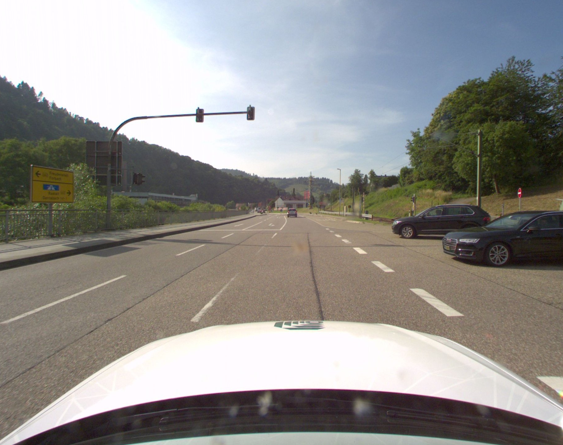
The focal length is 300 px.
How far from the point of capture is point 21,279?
6.91m

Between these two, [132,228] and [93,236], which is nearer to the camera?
[93,236]

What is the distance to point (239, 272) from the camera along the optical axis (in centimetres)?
744

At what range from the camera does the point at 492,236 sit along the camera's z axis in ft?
24.4

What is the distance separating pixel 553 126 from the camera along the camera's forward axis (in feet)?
121

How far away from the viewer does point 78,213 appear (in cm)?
1683

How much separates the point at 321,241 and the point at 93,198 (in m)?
15.0

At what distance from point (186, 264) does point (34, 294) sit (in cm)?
342

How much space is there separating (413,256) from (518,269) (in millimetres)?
2753

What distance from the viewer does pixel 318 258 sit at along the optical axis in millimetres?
9194

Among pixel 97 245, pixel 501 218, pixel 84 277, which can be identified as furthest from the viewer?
pixel 97 245

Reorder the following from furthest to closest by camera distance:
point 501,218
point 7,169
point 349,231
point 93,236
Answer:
point 7,169 → point 349,231 → point 93,236 → point 501,218

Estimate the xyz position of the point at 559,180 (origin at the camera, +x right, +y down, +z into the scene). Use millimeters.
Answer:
(33299, -4908, 34051)

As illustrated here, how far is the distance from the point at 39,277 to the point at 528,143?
4151 centimetres

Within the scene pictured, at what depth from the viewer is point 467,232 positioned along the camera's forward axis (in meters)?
8.12

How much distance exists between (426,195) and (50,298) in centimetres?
4885

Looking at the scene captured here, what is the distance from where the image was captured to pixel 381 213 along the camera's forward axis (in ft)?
194

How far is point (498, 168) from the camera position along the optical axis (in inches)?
1211

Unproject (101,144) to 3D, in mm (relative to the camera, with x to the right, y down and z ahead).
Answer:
(-10386, -4476, 17701)

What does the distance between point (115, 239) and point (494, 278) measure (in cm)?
1389

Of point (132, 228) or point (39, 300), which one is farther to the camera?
point (132, 228)

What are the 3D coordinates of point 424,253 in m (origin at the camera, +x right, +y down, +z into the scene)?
(4.76, 1.02, 9.78)
